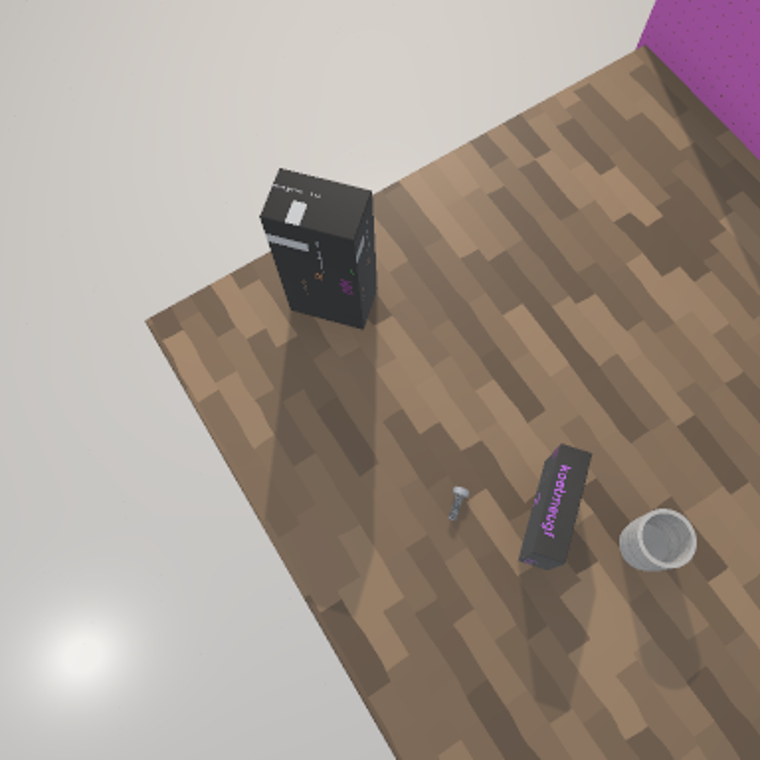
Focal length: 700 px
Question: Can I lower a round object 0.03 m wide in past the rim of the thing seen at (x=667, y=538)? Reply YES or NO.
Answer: YES

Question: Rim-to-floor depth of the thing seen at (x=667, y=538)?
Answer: 0.05 m

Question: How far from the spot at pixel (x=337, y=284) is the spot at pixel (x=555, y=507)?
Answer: 0.28 m

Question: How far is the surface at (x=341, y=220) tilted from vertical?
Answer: 90 deg

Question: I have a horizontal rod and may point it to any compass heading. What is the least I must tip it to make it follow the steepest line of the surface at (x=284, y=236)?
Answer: 90 deg

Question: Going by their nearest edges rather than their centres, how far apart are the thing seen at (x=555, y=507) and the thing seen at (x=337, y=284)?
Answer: 0.23 m

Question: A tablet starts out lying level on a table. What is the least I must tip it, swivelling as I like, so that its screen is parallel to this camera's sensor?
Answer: 19 deg

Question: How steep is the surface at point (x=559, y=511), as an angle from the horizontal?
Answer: 0 deg

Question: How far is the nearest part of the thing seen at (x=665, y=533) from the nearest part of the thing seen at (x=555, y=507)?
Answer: 0.06 m

